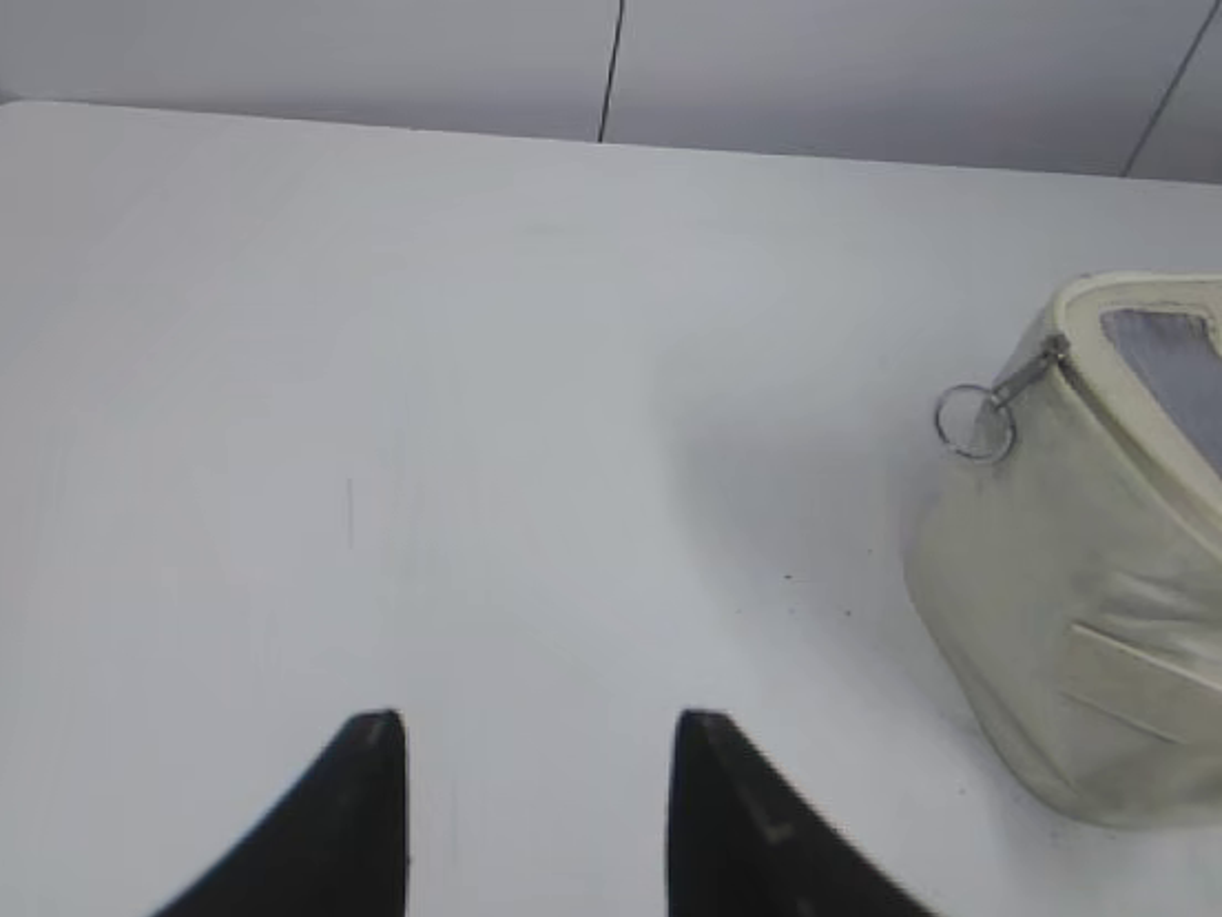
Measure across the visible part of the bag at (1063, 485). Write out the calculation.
True size ~ 18.6 cm
Edges: (1063, 289), (1063, 814)
Apparent size = 814 - 289 = 525 px
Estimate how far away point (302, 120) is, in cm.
67.0
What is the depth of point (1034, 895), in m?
0.38
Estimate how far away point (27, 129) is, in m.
0.64
